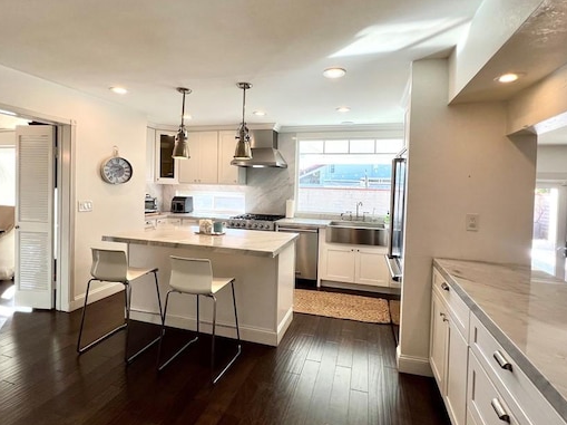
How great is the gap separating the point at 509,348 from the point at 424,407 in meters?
1.23

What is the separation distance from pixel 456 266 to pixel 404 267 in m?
0.38

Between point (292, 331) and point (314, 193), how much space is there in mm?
2531

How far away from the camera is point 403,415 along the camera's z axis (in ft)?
6.30

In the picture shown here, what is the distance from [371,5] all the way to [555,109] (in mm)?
1094

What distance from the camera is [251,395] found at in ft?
6.85

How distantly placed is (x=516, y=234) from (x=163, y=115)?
435 centimetres

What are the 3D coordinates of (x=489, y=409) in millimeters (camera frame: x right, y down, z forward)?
(861, 817, 1265)

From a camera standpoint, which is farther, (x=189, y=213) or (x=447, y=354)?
(x=189, y=213)

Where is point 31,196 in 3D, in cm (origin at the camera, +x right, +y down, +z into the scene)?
(-273, -18, 325)

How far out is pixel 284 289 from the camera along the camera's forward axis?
294 cm

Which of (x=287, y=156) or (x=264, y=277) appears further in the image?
(x=287, y=156)

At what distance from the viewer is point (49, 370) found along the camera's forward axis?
7.56ft

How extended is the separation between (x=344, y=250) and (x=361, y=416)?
241cm

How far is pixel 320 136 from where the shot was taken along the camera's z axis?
472 cm

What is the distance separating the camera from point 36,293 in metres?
3.34

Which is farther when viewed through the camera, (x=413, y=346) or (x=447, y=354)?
(x=413, y=346)

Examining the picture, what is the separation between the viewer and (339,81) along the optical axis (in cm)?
266

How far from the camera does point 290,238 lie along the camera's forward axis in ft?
9.46

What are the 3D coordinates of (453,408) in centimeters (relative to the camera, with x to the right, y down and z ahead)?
(96, 109, 170)

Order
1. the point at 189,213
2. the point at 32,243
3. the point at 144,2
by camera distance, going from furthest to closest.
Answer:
1. the point at 189,213
2. the point at 32,243
3. the point at 144,2

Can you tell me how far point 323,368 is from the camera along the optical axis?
2.39 meters

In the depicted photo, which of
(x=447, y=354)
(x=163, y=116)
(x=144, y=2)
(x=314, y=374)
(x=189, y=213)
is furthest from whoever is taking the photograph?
(x=189, y=213)
